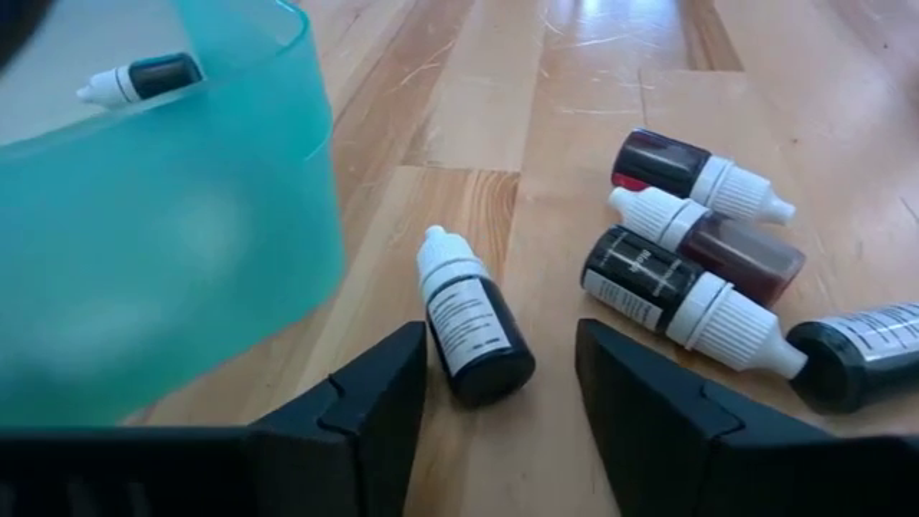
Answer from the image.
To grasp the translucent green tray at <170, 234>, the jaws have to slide left.
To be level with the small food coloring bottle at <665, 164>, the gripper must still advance 3.8 cm.
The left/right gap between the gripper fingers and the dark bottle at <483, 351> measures 0.6 cm left.
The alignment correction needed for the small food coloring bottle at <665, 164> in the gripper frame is 4.8 cm right and 3.7 cm up.
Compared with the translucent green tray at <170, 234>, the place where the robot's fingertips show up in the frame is lower.
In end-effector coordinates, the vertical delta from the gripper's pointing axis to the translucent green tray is 3.1 cm up.
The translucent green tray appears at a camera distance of 8.7 cm.
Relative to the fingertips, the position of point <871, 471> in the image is lower.
